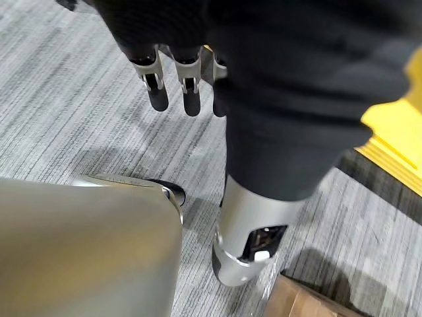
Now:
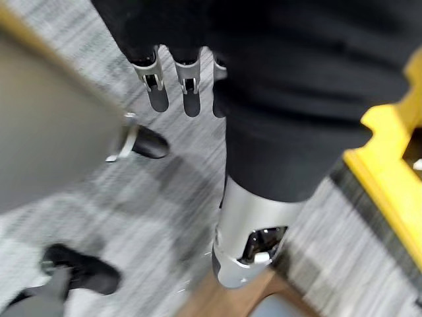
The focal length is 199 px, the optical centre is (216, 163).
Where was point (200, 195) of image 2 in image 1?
hidden
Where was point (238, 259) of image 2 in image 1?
on the gripper
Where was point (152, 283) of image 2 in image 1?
out of view
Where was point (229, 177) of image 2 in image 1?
on the gripper
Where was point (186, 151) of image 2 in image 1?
[206, 197]
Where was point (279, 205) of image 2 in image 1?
on the gripper
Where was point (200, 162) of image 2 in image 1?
hidden
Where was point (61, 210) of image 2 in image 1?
hidden
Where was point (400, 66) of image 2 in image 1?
on the gripper
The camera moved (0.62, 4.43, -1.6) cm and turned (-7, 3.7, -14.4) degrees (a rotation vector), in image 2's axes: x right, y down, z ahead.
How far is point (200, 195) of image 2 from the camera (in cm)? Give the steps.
Match in image 1: hidden, so can't triangulate
Estimated depth ≈ 56.0 cm
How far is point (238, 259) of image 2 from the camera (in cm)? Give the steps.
Match in image 1: it moves with the camera, so can't triangulate
Estimated depth ≈ 10.7 cm
